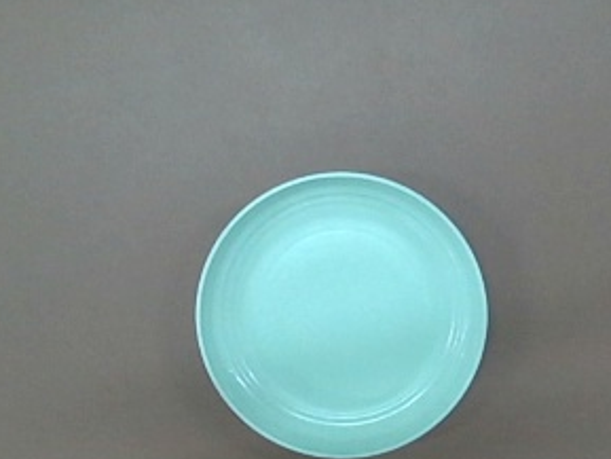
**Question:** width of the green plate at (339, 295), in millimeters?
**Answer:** Around 196 millimetres

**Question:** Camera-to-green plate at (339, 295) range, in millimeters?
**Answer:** Around 574 millimetres

